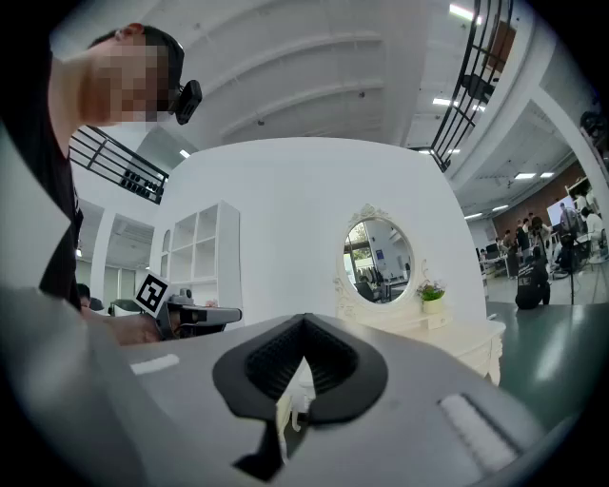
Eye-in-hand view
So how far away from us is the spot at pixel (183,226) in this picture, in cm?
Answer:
124.3cm
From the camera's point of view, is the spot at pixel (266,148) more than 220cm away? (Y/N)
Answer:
N
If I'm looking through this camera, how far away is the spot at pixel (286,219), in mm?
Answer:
1133mm
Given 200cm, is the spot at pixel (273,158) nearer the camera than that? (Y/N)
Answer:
Y
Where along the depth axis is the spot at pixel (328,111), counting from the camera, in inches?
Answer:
129.3in
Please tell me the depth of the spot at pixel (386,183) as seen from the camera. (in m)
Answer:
0.987m
